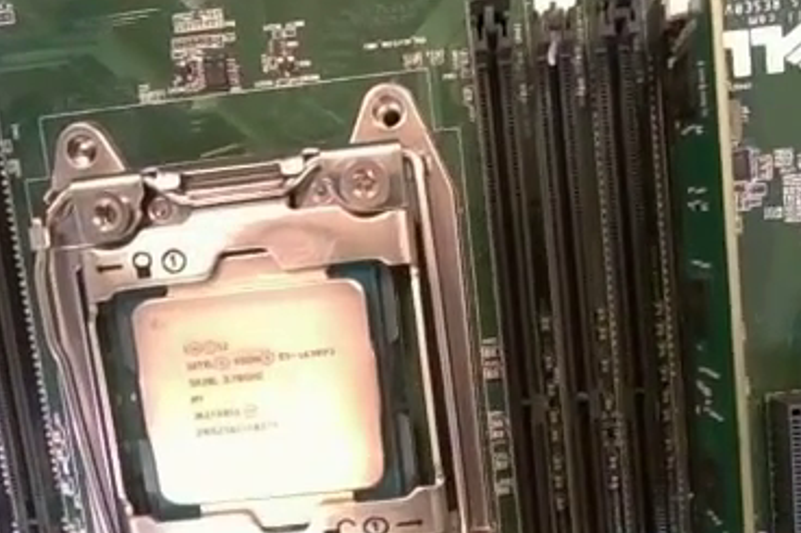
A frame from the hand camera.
- Is the cpu more than 8 cm wide from edge to edge? True or false?
- False
- Which way, left or right, should the cpu be dragged across the image to reach the shut cover at 379,529?
- Right
- Looking at the frame, which way is the shut cover at 379,529 from the cpu, up or down?
- Down
